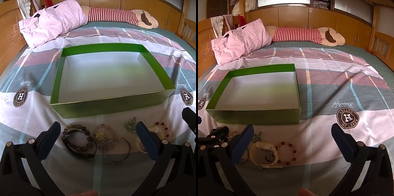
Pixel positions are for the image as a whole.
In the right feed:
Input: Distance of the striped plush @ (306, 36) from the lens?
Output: About 33.7 inches.
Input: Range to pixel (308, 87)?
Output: About 13.7 inches.
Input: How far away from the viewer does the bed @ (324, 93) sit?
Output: About 13.0 inches.
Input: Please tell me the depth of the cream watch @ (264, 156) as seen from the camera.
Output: About 7.1 inches.
